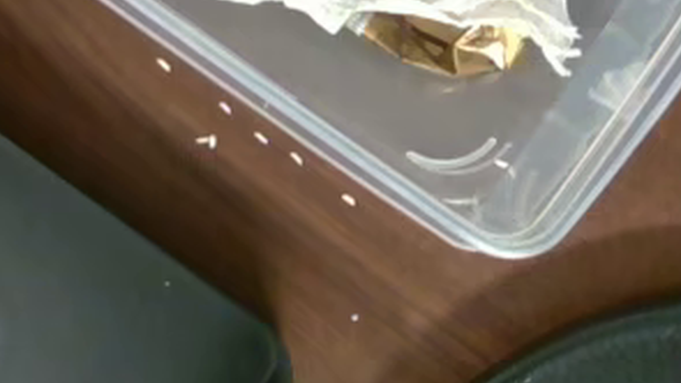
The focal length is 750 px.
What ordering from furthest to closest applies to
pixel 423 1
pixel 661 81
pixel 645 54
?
pixel 645 54 → pixel 423 1 → pixel 661 81

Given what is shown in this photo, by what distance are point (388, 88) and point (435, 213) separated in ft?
0.188

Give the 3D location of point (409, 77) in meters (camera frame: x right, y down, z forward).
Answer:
(0.030, -0.050, 0.322)

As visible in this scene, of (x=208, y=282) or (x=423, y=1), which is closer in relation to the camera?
(x=423, y=1)

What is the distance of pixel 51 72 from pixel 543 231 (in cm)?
22.6

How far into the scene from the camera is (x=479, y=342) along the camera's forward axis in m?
0.324

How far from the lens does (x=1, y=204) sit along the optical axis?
328 mm

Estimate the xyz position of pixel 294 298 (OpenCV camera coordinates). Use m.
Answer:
(-0.019, 0.045, 0.326)

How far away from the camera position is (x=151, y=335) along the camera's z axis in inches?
12.81

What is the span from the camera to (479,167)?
0.319 meters

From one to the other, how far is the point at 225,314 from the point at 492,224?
11.9 centimetres

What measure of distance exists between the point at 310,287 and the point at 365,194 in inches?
1.80

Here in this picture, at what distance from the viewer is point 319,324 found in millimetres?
325

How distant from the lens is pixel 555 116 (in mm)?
320

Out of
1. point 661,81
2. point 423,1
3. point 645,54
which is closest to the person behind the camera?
point 661,81

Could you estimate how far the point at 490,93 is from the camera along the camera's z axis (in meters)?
0.321

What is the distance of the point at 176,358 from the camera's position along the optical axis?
32.5 centimetres

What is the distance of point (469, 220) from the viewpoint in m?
0.313

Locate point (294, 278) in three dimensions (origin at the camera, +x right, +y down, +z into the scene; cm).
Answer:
(-1.9, 3.6, 32.6)

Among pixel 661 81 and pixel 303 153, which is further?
pixel 303 153

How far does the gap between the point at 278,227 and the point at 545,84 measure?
0.431ft

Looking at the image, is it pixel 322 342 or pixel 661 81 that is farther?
pixel 322 342

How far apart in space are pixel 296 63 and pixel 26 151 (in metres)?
0.123
